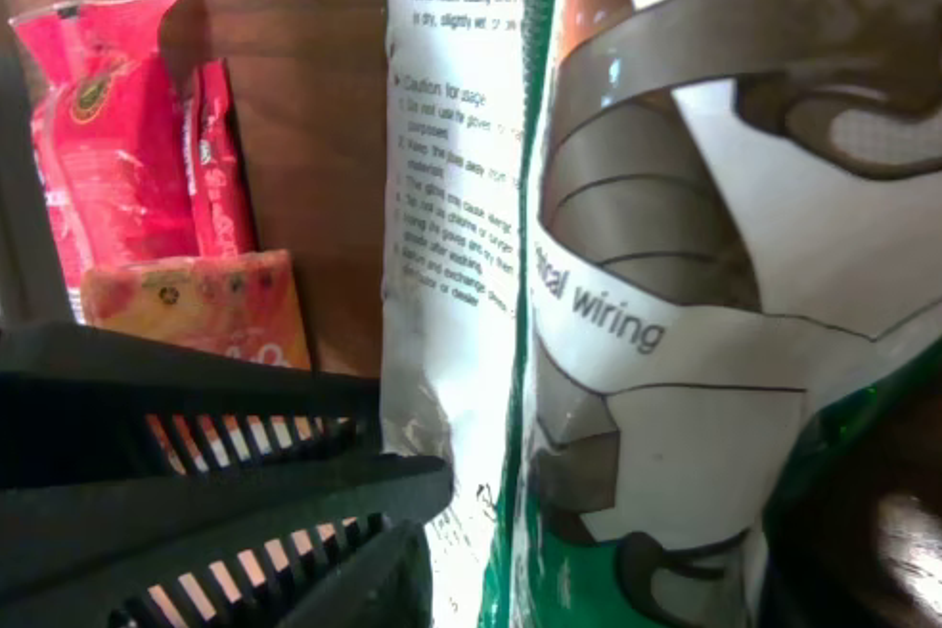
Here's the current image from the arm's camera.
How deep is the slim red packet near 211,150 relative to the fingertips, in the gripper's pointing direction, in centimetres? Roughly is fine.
The forward distance from the fingertips along the tool axis to the slim red packet near 211,150 is 13 cm.
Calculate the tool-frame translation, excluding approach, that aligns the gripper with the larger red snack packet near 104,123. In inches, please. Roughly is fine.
To center the larger red snack packet near 104,123 on the tool axis, the gripper moves 6 in to the left and 2 in up.
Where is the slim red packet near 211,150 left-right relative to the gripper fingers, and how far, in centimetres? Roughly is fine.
The lateral shift required before the jaws line up with the slim red packet near 211,150 is 11 cm to the left.
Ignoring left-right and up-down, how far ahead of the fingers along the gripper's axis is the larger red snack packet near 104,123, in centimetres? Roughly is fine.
Moving straight along its axis, the tool tip reaches the level of the larger red snack packet near 104,123 after 14 cm.
